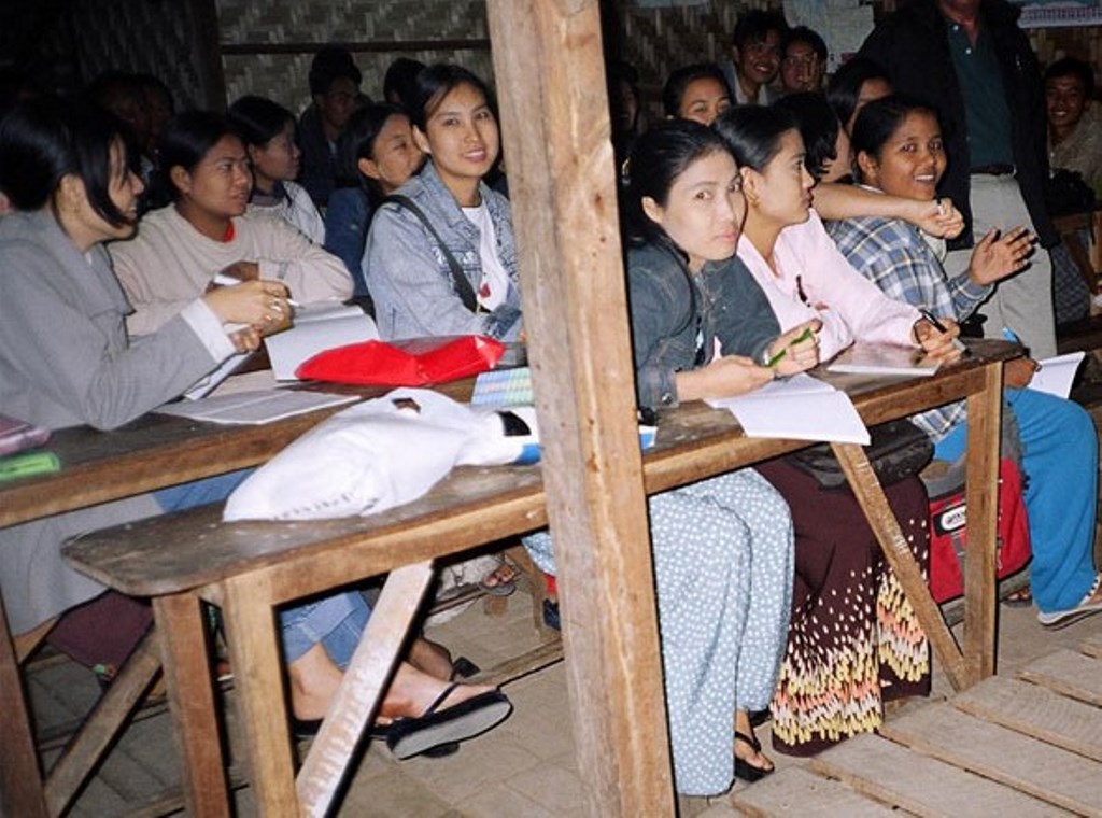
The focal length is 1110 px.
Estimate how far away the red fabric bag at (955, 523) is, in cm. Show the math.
Edges: (960, 463), (960, 598)
Actual size: about 34.0 cm
Apparent size = 598 - 463 = 135 px
Depth = focal length * actual size / apparent size = 1110 * 34.0 / 135 = 279.6 cm
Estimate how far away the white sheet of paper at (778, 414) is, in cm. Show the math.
Edges: (706, 403), (859, 413)
Actual size: about 29.1 cm
Apparent size = sqrt((859 - 706)^2 + (413 - 403)^2) = 153 px
Depth = focal length * actual size / apparent size = 1110 * 29.1 / 153 = 211.1 cm
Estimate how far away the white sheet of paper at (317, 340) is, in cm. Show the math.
Edges: (270, 365), (370, 315)
Actual size: about 27.3 cm
Apparent size = sqrt((370 - 270)^2 + (365 - 315)^2) = 112 px
Depth = focal length * actual size / apparent size = 1110 * 27.3 / 112 = 270.6 cm
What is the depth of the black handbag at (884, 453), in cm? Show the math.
Edges: (808, 473), (929, 436)
Actual size: about 29.0 cm
Apparent size = sqrt((929 - 808)^2 + (473 - 436)^2) = 127 px
Depth = focal length * actual size / apparent size = 1110 * 29.0 / 127 = 253.5 cm
